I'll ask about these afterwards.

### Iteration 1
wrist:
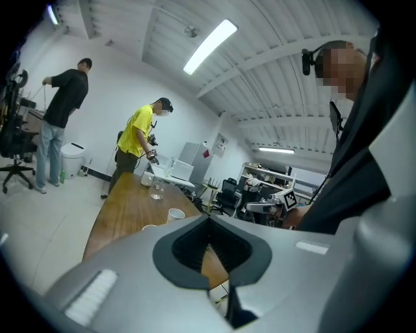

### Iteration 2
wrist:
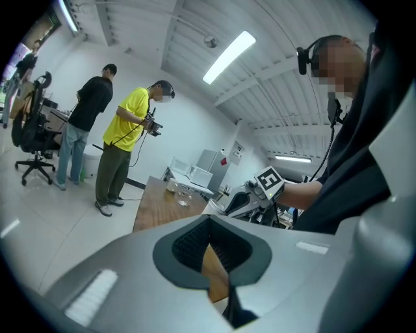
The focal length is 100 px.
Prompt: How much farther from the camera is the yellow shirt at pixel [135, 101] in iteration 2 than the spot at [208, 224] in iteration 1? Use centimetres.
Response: 60.8

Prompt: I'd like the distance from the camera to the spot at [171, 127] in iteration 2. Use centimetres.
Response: 207.5

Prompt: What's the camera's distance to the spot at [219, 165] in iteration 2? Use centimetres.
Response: 213.2

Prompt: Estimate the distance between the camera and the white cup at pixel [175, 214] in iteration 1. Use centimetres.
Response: 41.6

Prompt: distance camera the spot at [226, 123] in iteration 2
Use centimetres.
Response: 273.1

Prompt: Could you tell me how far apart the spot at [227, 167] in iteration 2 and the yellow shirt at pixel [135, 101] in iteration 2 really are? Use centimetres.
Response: 206.6

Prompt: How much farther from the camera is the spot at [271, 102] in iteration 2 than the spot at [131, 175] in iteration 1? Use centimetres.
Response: 66.3

